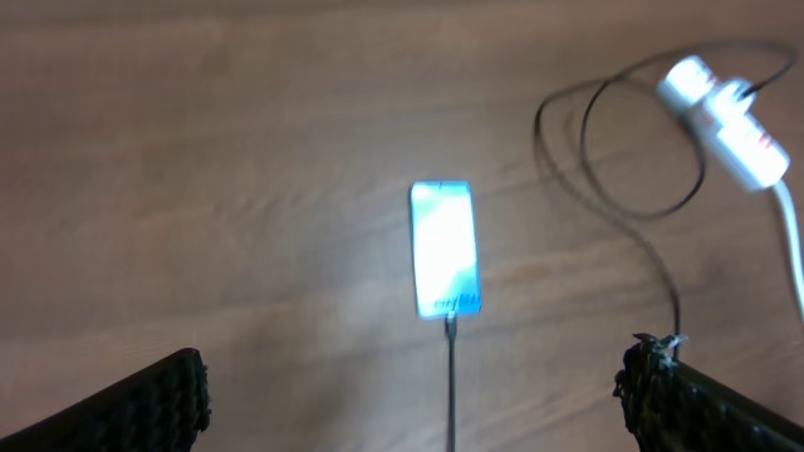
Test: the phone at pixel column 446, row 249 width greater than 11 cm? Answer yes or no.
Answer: no
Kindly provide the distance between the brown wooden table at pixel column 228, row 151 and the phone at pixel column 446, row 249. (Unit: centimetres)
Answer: 28.5 cm
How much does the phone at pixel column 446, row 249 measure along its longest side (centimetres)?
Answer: 16.2 cm
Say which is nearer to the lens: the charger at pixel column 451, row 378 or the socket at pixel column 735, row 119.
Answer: the charger
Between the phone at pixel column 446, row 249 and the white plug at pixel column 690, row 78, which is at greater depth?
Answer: the white plug
